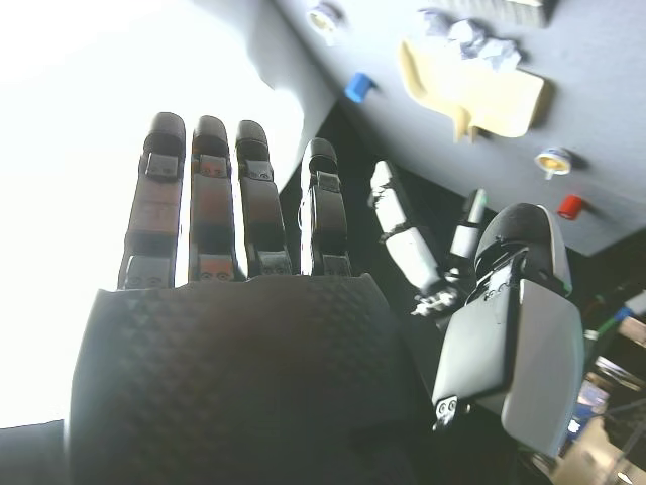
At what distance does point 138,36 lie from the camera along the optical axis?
1.252ft

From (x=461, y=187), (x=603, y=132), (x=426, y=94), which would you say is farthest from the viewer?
(x=461, y=187)

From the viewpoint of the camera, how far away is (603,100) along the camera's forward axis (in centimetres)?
29.3

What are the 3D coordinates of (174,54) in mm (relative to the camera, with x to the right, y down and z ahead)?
(-203, -278, 418)

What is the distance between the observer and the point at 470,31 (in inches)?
11.70

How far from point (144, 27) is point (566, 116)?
511mm

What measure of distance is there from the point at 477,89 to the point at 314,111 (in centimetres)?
33.5

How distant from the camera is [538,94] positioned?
1.078 feet

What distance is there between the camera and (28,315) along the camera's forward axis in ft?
1.510

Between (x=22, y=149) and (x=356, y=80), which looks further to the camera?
(x=356, y=80)

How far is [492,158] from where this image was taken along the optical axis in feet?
1.735

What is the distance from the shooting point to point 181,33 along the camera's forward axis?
0.409 metres

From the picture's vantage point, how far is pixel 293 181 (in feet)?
2.281

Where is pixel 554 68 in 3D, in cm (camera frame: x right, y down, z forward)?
(22.0, -18.4, 29.3)

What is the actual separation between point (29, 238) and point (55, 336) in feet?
0.609

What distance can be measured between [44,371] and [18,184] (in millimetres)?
334

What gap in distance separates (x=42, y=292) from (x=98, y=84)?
1.021 feet

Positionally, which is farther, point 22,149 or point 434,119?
point 434,119

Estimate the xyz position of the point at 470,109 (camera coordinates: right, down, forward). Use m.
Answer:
(0.202, -0.208, 0.436)

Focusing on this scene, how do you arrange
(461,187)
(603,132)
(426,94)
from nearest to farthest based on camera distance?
(603,132) → (426,94) → (461,187)

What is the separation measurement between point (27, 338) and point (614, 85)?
31.69 inches

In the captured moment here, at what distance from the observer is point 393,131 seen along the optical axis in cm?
66.8

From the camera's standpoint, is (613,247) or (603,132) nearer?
(603,132)
